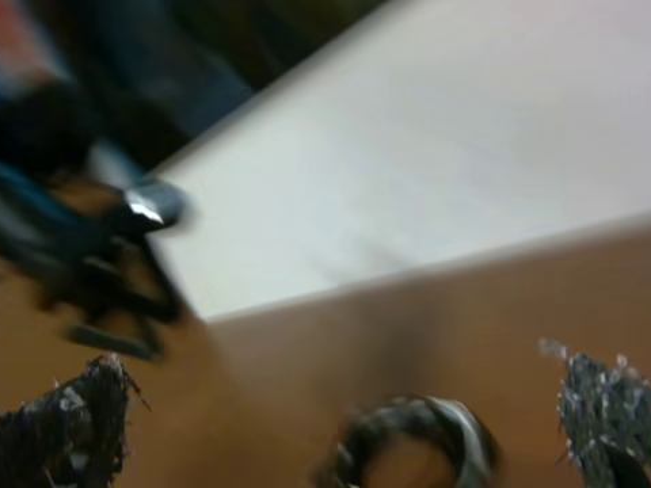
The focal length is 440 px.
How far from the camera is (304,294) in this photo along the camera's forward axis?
0.916 meters

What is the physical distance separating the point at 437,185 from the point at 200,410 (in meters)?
0.503

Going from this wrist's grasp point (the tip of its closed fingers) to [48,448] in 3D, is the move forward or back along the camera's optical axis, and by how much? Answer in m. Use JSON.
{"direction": "back", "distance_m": 0.023}

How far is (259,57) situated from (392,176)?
325mm

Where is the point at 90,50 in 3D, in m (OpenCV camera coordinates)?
(-0.540, -0.444, 1.011)

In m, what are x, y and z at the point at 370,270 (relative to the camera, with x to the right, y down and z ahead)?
(0.082, 0.047, 0.789)

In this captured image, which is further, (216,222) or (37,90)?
(216,222)

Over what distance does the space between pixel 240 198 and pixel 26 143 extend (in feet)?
1.820

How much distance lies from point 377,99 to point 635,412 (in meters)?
0.604

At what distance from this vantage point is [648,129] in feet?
1.568

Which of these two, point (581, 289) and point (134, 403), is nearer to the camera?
point (581, 289)

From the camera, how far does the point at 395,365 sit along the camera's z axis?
527 millimetres

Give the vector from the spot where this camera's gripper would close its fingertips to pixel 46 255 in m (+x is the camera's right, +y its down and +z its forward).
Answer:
(-0.178, -0.027, 0.185)

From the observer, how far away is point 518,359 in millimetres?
425

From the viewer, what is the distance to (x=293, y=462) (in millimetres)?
462

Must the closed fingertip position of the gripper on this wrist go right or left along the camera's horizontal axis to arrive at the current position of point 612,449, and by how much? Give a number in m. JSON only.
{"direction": "right", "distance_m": 0.051}

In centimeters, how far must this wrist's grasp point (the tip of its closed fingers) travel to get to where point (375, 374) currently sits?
45.7

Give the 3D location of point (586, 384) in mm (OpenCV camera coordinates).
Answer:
(52, 28, 86)

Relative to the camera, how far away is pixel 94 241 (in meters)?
0.284

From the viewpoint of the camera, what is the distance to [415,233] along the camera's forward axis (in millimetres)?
704

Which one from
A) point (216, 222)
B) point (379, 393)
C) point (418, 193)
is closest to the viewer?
point (379, 393)

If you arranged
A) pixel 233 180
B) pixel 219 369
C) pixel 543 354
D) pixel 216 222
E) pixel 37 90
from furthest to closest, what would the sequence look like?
pixel 216 222
pixel 233 180
pixel 219 369
pixel 543 354
pixel 37 90

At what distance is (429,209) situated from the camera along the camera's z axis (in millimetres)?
670

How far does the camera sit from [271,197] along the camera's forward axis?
2.725 ft

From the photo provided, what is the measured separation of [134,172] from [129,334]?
2.861ft

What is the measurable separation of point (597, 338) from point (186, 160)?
0.788 m

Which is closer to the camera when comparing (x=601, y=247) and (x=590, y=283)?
(x=590, y=283)
